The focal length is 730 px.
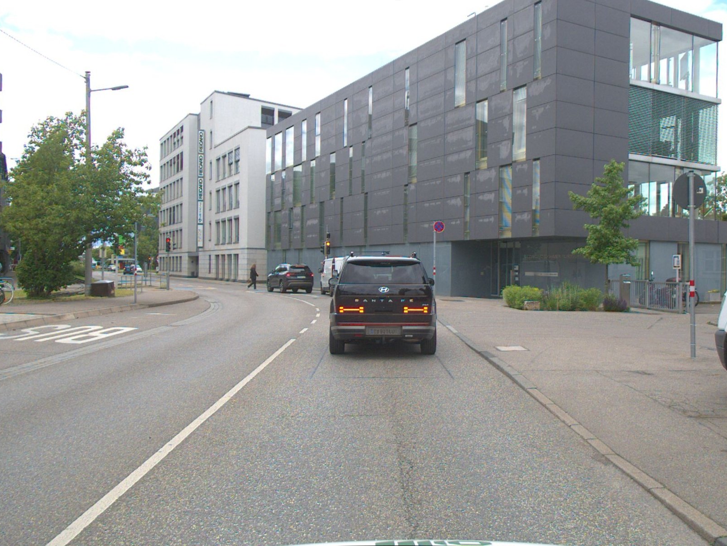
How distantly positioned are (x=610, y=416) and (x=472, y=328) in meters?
10.5

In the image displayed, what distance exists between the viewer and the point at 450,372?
423 inches

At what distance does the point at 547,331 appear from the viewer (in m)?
16.9

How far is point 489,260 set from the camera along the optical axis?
3882cm

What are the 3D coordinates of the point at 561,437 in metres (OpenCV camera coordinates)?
(1.81, 1.43, 6.66)

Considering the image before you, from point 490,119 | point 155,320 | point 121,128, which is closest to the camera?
point 155,320

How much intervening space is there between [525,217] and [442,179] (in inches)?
294

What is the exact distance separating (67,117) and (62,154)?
7.20 ft

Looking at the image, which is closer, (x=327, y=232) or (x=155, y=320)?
(x=155, y=320)

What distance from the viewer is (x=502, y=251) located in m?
39.1

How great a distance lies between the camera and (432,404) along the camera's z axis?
8240mm

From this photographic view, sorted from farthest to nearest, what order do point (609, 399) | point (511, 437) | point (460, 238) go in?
point (460, 238), point (609, 399), point (511, 437)

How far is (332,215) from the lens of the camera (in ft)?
172

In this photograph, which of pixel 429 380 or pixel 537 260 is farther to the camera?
pixel 537 260

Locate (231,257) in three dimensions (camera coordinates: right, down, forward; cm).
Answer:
(-1427, -159, 7988)

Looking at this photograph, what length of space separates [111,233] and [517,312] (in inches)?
615

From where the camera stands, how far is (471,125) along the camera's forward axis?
3585 cm

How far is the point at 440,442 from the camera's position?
651 centimetres

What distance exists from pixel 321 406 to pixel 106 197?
2404cm

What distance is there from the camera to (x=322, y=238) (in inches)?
2158

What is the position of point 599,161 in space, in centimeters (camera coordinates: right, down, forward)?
(1022, -461, 3139)

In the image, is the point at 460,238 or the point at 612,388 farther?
the point at 460,238

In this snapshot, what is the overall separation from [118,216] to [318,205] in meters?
28.0
